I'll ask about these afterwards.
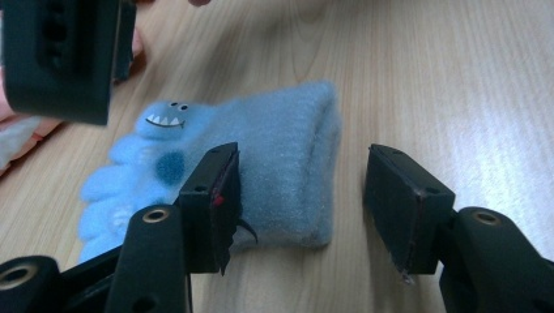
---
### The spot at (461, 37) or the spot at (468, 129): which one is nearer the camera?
the spot at (468, 129)

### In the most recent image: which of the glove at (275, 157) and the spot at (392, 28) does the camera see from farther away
the spot at (392, 28)

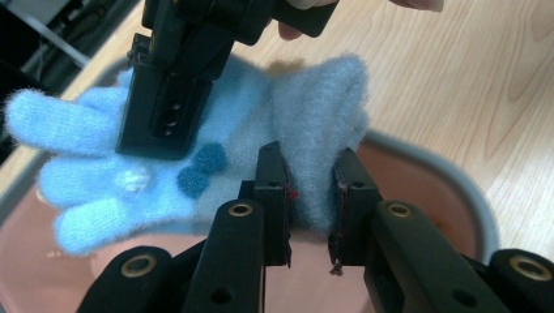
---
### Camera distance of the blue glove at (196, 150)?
10.1 centimeters

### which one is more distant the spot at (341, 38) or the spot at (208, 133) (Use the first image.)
the spot at (341, 38)

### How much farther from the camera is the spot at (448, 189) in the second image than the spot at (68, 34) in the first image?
9.9 centimeters

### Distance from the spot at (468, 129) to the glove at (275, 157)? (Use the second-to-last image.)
7.3 centimeters

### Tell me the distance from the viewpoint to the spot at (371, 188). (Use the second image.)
7.4 centimeters

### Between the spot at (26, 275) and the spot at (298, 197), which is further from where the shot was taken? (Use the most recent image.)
the spot at (26, 275)

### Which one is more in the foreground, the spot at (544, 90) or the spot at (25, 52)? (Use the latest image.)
the spot at (544, 90)

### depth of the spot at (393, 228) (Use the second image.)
6.4 centimeters

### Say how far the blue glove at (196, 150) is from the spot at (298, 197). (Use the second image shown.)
4.1 centimeters

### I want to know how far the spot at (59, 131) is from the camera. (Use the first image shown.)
21.2 centimeters

